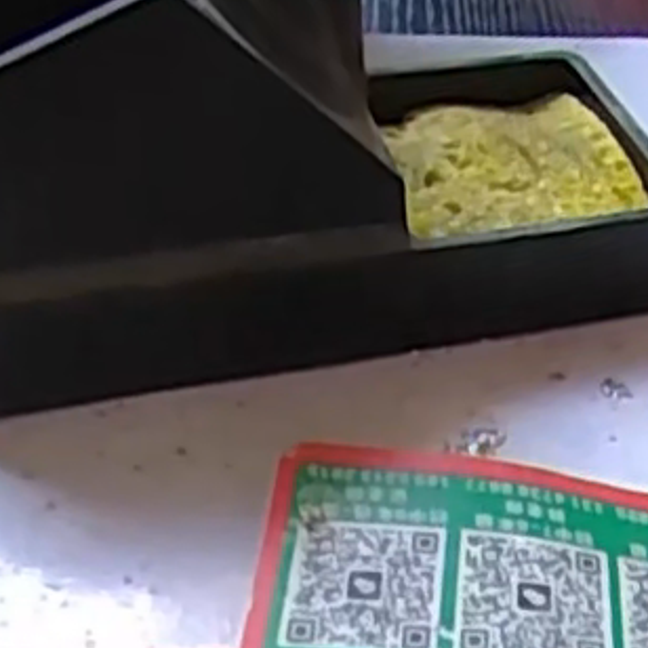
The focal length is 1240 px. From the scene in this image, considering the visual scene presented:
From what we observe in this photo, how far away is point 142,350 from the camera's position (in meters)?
0.23

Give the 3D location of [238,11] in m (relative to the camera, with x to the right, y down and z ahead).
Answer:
(-0.014, -0.051, 0.209)

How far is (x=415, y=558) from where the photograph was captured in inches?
7.68

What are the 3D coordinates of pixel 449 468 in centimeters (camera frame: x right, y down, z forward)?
(2.1, 2.4, 20.9)

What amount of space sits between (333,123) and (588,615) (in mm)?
95

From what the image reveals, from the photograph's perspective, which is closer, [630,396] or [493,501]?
[493,501]

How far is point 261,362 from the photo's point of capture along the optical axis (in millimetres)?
238

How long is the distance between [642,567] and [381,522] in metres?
0.04

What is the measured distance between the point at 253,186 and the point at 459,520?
7.0 cm

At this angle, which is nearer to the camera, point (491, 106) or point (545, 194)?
point (545, 194)

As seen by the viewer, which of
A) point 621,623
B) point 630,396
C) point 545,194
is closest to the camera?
point 621,623

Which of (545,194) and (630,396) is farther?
(545,194)

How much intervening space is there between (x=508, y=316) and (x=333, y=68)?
6.0 cm

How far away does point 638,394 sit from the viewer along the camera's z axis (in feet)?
0.77

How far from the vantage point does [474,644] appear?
184 mm

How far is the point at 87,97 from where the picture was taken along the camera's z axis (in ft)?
0.69

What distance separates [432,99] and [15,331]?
0.374 feet

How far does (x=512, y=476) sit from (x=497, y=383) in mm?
35

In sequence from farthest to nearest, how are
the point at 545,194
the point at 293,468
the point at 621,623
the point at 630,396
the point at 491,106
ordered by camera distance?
the point at 491,106
the point at 545,194
the point at 630,396
the point at 293,468
the point at 621,623

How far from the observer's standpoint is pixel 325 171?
225 mm

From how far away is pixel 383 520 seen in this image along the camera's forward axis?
0.20 metres

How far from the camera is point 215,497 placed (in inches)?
8.49

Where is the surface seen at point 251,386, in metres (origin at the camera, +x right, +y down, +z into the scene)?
(-0.014, 0.012, 0.237)
